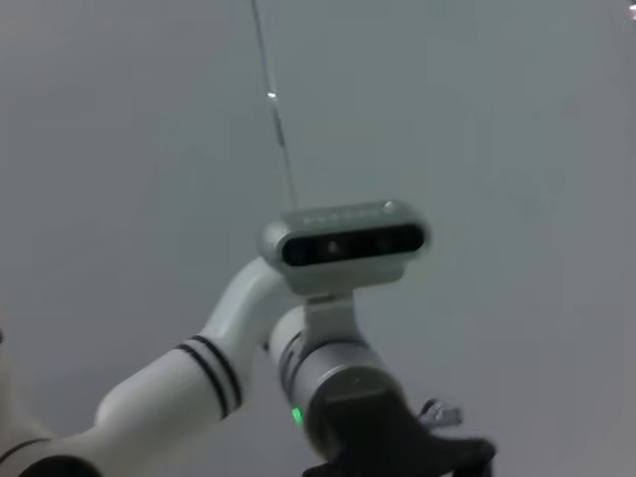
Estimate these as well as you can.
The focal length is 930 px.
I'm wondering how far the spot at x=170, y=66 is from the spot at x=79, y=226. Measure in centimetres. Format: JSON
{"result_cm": 17.1}
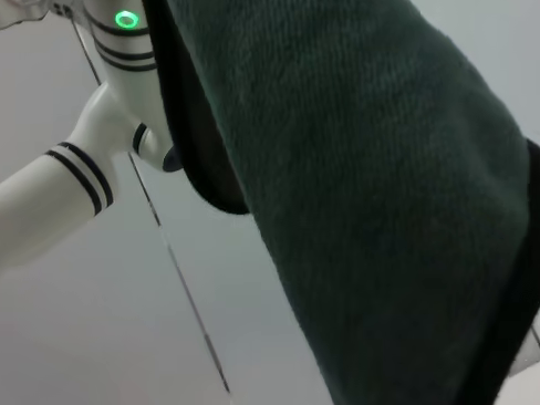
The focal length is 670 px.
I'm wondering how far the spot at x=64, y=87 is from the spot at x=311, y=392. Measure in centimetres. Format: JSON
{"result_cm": 46.1}
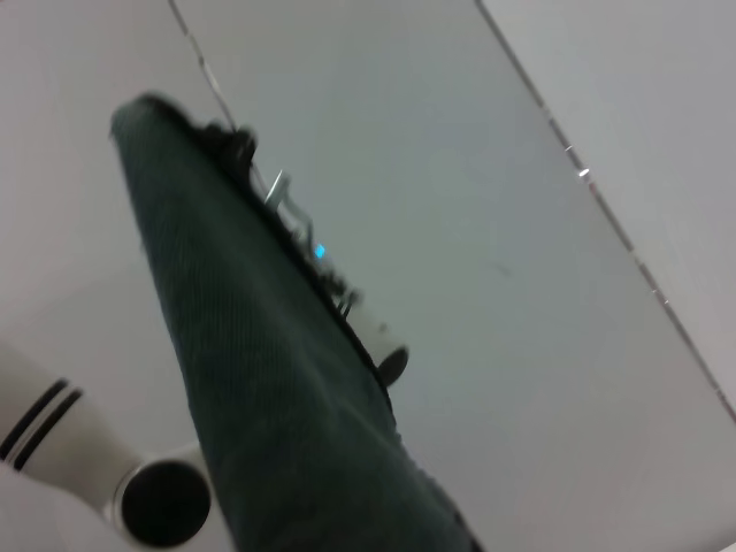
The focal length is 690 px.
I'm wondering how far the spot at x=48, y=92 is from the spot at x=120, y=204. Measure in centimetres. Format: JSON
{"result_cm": 18.6}
